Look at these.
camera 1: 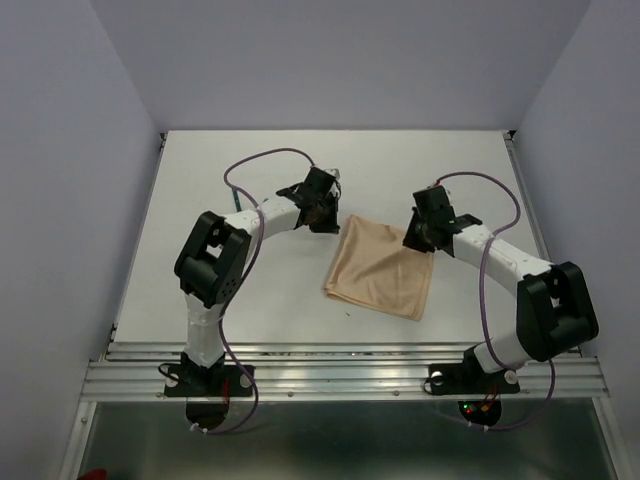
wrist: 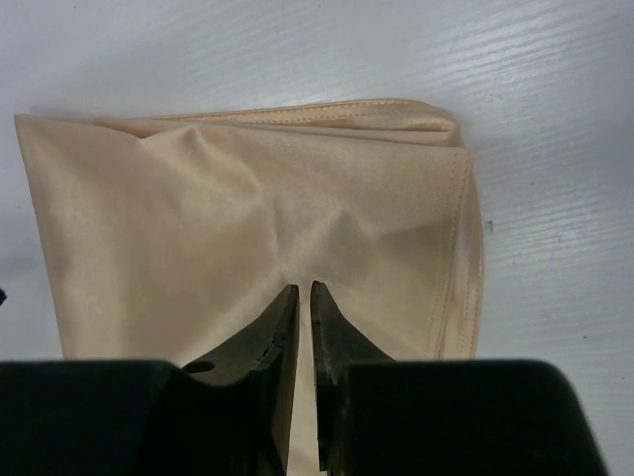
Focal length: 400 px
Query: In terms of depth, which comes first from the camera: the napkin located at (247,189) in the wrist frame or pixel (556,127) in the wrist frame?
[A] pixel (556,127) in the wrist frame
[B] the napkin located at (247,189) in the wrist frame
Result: A
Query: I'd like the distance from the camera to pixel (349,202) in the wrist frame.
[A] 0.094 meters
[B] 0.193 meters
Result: B
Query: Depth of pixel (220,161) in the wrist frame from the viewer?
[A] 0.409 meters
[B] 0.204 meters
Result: B
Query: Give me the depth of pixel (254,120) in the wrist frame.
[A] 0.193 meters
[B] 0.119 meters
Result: A
